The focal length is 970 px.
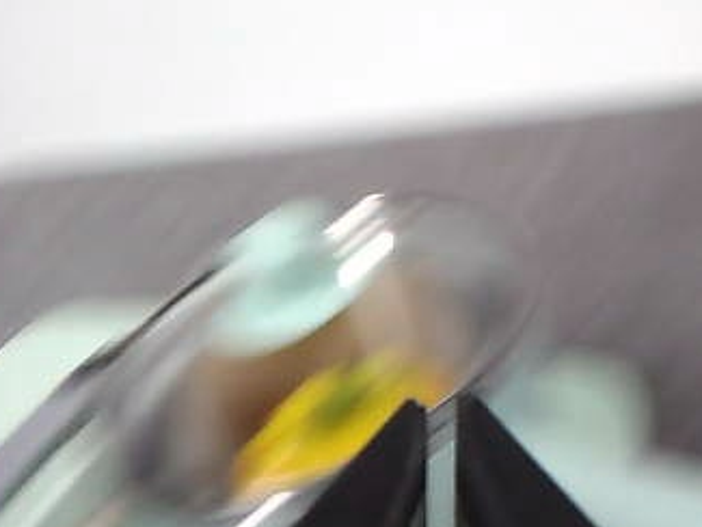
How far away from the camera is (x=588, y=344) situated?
0.52m

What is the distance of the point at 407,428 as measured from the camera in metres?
0.11

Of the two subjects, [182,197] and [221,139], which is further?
[221,139]

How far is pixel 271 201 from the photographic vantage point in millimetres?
806

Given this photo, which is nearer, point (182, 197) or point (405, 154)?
point (405, 154)

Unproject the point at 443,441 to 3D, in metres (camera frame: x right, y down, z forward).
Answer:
(0.028, 0.053, 0.292)

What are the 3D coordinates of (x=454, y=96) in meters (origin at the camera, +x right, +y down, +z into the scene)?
(0.087, -0.142, 0.813)

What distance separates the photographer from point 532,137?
0.75 m

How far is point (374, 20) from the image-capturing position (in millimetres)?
803

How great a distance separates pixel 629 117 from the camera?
72.0 centimetres

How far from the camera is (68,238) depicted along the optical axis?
875 millimetres

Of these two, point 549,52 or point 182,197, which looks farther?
point 182,197

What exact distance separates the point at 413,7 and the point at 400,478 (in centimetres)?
72.1

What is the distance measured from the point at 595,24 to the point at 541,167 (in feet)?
0.41

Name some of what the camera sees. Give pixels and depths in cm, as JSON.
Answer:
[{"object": "yellow pumpkin", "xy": [316, 420], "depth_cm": 37.4}, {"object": "lid", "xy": [314, 333], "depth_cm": 33.0}]

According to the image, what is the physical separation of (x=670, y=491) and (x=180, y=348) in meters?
0.20

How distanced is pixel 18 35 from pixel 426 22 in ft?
1.37

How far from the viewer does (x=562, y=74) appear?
0.76 meters
